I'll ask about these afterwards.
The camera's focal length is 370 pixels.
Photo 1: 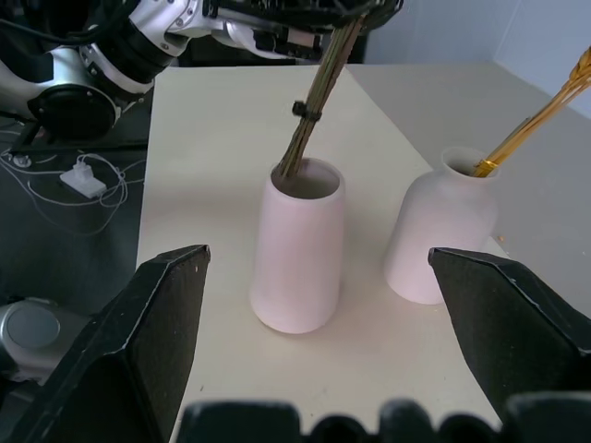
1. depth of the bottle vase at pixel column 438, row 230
27.3 centimetres
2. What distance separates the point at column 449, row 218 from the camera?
26.4 centimetres
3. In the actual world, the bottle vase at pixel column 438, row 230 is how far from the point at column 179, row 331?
23.8 centimetres
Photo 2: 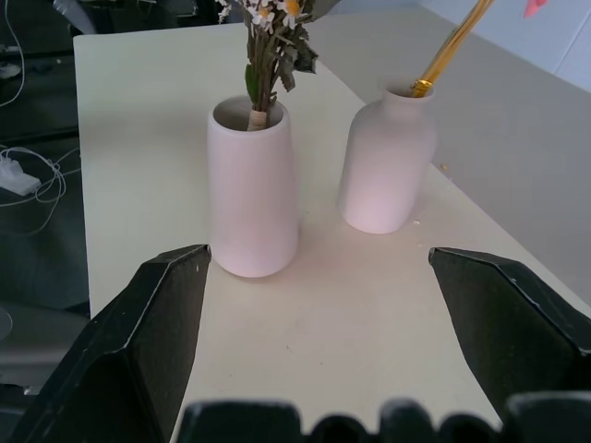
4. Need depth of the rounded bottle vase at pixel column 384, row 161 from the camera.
28.8 centimetres
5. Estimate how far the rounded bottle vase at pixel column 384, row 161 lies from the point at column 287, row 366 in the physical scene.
17.3 centimetres
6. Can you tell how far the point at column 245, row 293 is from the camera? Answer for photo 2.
30.5 centimetres
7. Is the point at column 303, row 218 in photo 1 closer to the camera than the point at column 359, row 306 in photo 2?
yes
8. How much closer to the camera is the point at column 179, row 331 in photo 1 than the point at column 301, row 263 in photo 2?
25.4 centimetres
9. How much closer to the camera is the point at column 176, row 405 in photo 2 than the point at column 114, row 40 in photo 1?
22.1 centimetres
